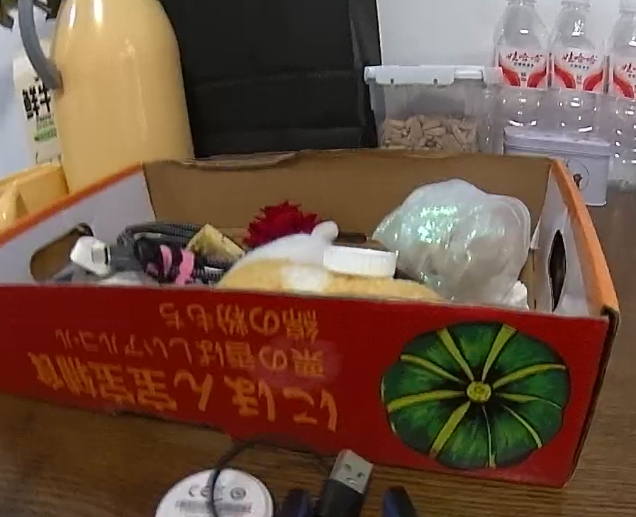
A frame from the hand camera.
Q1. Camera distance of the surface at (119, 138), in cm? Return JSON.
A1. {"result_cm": 47.2}

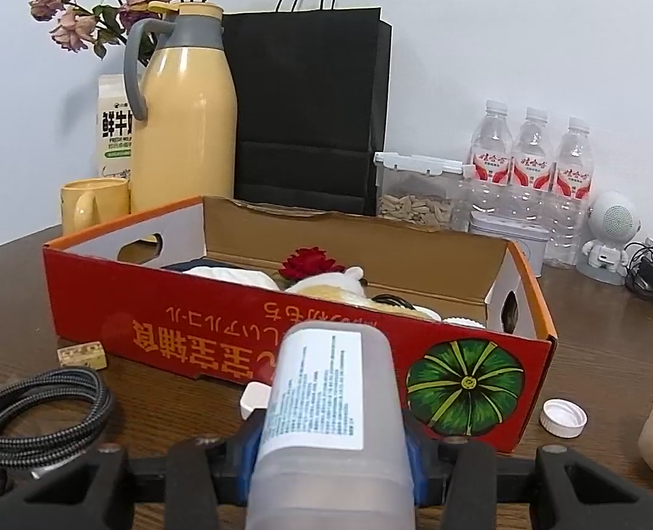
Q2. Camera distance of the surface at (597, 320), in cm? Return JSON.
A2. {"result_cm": 42.5}

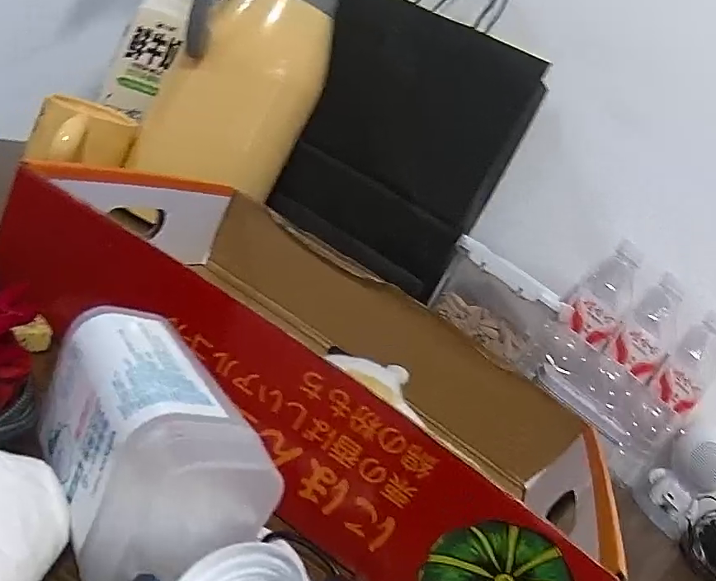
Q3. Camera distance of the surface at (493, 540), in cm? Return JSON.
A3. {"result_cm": 20.8}

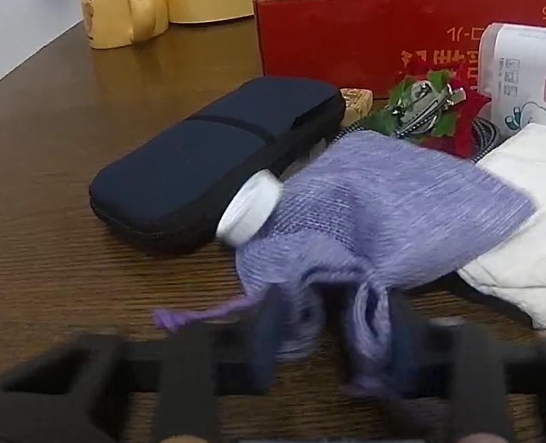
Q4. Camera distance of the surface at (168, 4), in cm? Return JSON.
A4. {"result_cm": 53.5}

